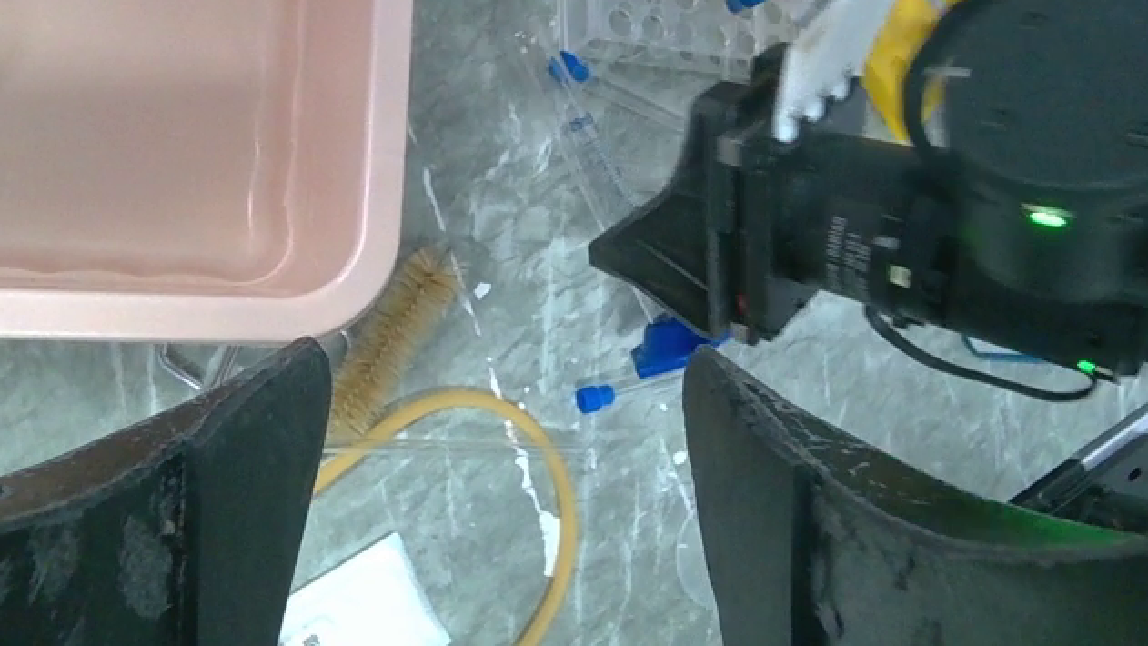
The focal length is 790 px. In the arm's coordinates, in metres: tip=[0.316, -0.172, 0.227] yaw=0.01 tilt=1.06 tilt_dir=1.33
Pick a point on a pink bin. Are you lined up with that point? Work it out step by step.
Pink bin: at (86, 106)
Spot straight below the gripper: (320, 349)
Error right in the picture ≈ -0.097 m
Error up in the picture ≈ 0.095 m
Picture right, in the arm's axes = (cos(yaw), sin(yaw)) = (cos(0.01), sin(0.01)) = (1.000, 0.010)
Picture up, in the arm's axes = (-sin(yaw), cos(yaw)) = (-0.010, 1.000)
Move = error right * picture right + error up * picture up = -0.097 * (1.000, 0.010) + 0.095 * (-0.010, 1.000) = (-0.098, 0.094) m
New position = tip + move = (0.316, -0.172) + (-0.098, 0.094) = (0.218, -0.078) m
Length of the move = sqrt((-0.098)^2 + 0.094^2) = 0.136 m
Lined up (within 0.02 m)? 0.136 >= 0.02, so no
